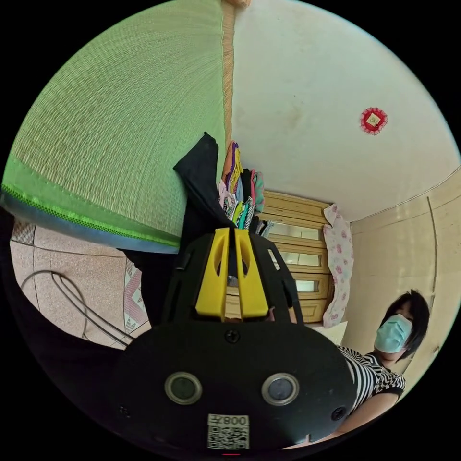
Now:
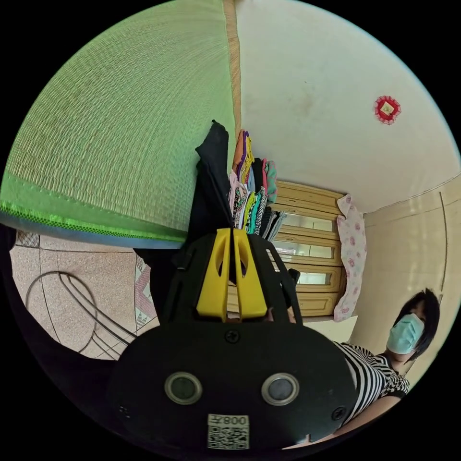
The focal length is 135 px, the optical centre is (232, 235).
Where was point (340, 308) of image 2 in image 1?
[329, 314]
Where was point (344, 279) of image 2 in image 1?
[331, 285]
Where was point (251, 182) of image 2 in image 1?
[239, 192]
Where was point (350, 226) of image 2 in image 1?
[336, 234]
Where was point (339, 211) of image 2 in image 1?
[326, 220]
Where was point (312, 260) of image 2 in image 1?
[300, 268]
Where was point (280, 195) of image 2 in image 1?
[267, 205]
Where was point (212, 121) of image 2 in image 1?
[204, 133]
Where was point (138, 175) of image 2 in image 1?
[139, 185]
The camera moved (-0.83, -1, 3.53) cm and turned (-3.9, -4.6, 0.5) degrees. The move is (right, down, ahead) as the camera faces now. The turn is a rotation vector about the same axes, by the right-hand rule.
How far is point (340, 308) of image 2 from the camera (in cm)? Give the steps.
In image 1: (329, 314)
Lens distortion: too large to triangulate
Depth by eye ≈ 139.8 cm
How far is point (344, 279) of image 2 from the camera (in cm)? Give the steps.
In image 1: (331, 285)
Lens distortion: too large to triangulate
Depth by eye ≈ 147.8 cm
